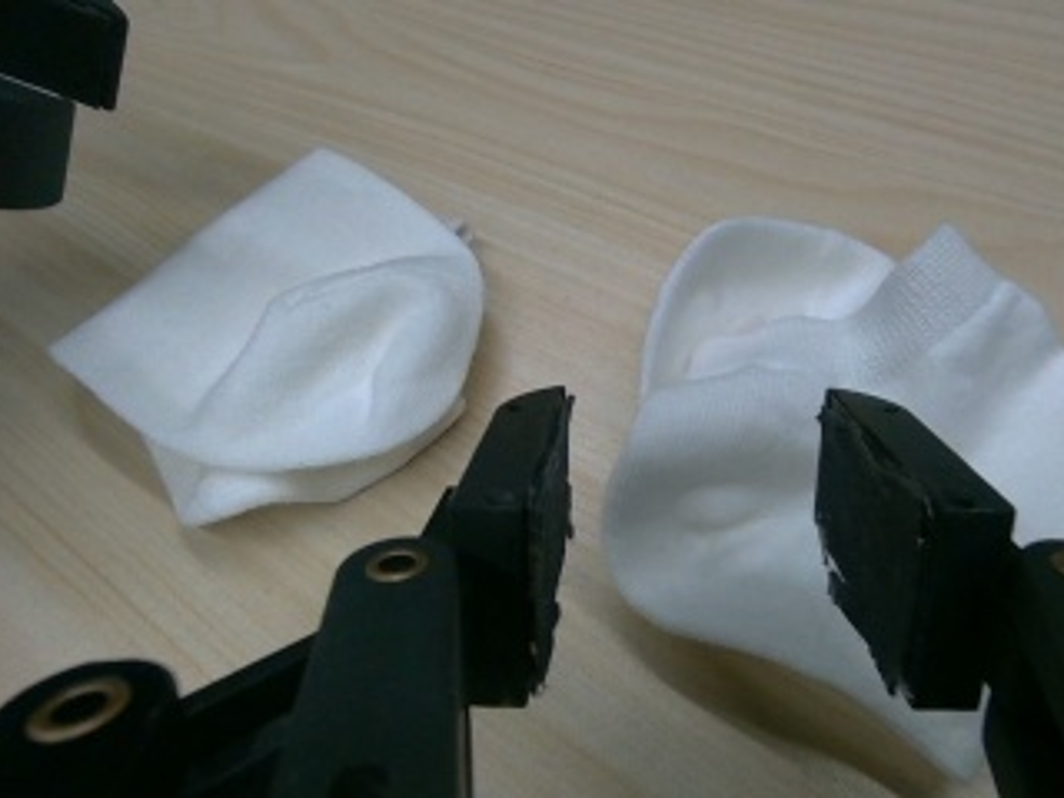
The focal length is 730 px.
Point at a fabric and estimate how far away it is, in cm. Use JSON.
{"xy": [277, 357], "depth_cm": 15.5}
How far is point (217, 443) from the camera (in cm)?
14.8
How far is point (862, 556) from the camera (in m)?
0.084
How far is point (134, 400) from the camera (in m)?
0.153
